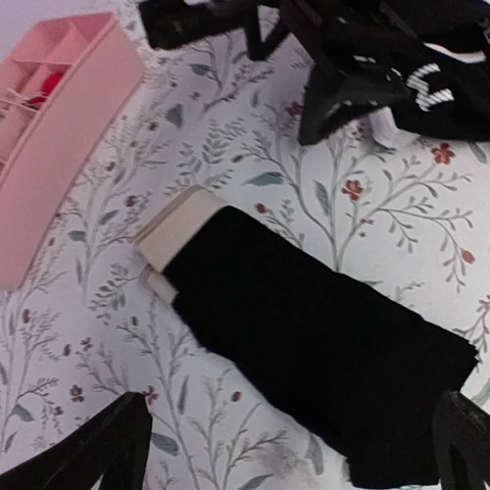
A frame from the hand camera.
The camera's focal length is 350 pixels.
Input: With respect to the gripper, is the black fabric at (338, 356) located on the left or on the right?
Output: right
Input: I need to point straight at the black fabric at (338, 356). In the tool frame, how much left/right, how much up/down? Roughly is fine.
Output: right: 3 centimetres, then down: 6 centimetres
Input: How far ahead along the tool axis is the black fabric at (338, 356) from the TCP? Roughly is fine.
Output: approximately 9 centimetres
